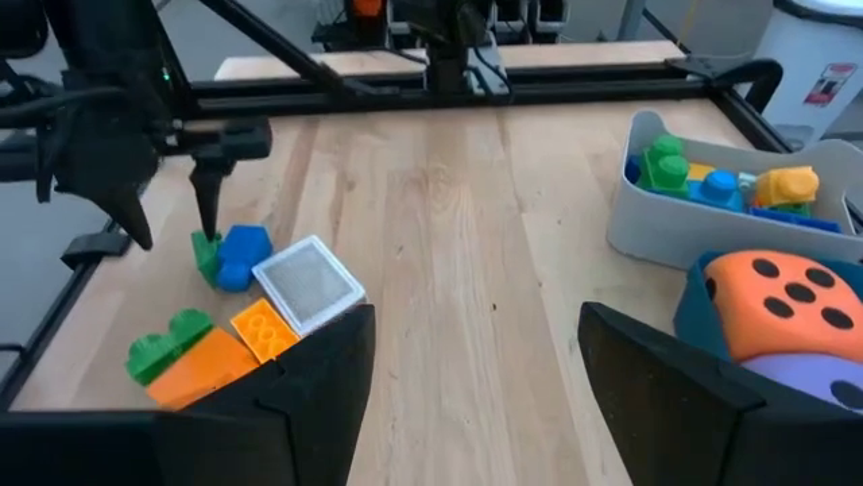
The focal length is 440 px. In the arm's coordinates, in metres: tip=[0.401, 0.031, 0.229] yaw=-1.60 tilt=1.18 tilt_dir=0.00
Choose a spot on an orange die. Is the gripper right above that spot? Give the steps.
Orange die: at (789, 308)
Where the gripper would land: below the image
Error right in the image ≈ 0.205 m
Error up in the image ≈ 0.104 m
Image right, in the arm's axes = (cos(yaw), sin(yaw)) = (cos(-1.60), sin(-1.60)) = (-0.029, -1.000)
Image up, in the arm's axes = (-sin(yaw), cos(yaw)) = (1.000, -0.029)
Move = error right · image right + error up · image up = 0.205 · (-0.029, -1.000) + 0.104 · (1.000, -0.029) = (0.098, -0.208) m
Goal = tip + move = (0.401, 0.031) + (0.098, -0.208) = (0.499, -0.177) m
Length of the move = √(0.098² + (-0.208)²) = 0.230 m
Lined up (within 0.02 m)? 0.230 ≥ 0.02, so no
